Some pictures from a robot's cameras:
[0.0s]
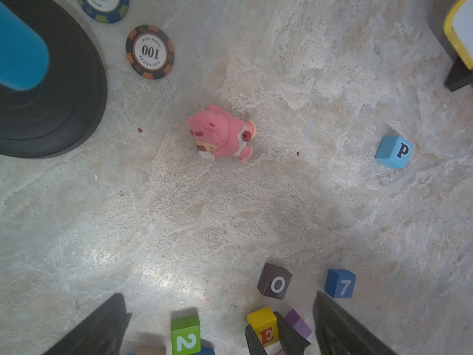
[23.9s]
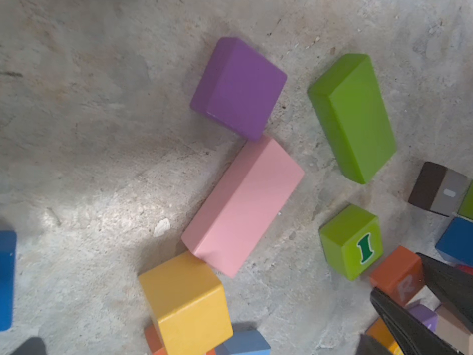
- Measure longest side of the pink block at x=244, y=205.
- Around 5.7 centimetres
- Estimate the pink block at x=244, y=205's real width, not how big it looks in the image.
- Around 3.2 centimetres
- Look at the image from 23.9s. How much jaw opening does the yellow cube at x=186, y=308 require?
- Around 3.1 centimetres
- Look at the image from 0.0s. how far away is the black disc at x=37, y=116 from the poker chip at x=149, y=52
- Around 9.6 centimetres
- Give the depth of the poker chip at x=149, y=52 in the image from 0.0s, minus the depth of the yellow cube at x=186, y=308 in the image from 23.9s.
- 3.7 centimetres
